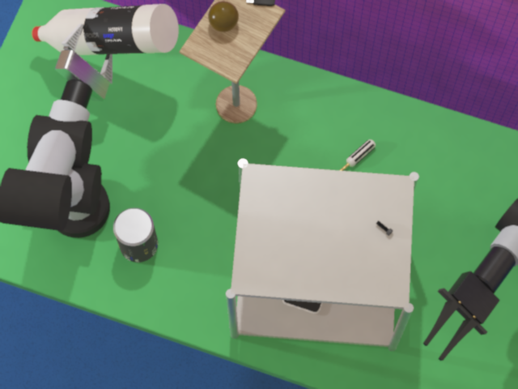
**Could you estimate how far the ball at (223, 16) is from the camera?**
210 centimeters

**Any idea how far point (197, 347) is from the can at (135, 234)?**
24 centimeters

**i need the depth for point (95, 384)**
299 centimeters

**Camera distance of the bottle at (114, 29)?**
224 centimeters

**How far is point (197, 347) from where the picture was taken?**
227 centimeters

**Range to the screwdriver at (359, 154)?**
238 centimeters

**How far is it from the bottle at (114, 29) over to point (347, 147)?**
51 centimeters

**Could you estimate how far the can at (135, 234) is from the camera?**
223 centimeters

